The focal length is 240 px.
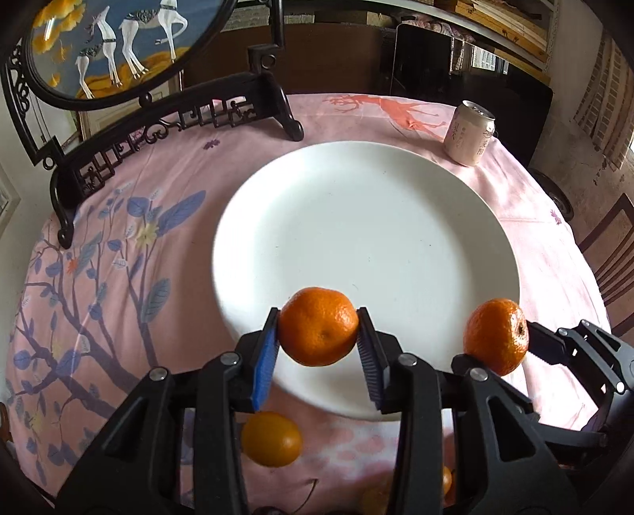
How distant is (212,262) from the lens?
6.09 inches

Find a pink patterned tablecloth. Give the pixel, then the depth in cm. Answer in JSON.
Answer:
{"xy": [119, 277], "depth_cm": 18.0}

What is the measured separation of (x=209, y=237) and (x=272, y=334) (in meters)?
0.138

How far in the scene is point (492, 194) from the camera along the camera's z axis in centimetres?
25.6

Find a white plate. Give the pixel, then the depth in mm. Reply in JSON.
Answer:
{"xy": [357, 238], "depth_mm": 208}

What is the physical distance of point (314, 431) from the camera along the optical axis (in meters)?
0.126

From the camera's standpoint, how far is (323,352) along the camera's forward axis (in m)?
0.099

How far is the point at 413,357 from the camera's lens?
0.077 m

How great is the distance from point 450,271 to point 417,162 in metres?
0.125

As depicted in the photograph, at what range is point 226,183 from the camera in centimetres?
24.8

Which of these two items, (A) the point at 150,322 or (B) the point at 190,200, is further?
(B) the point at 190,200

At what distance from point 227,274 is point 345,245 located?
9.9 centimetres

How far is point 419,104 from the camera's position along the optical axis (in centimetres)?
42.3

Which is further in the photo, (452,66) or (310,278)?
(452,66)

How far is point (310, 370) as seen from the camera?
0.452 feet

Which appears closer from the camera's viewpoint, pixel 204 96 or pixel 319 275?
pixel 319 275

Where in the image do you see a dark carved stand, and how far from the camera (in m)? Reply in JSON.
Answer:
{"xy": [178, 119], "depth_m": 0.268}

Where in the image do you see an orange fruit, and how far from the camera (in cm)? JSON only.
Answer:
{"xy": [272, 438], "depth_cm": 10.0}

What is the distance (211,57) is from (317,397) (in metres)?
1.100

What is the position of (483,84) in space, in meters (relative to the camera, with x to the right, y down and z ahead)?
(1.335, -1.346, 1.264)

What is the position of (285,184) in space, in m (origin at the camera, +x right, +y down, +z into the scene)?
(-0.031, -0.064, 0.224)
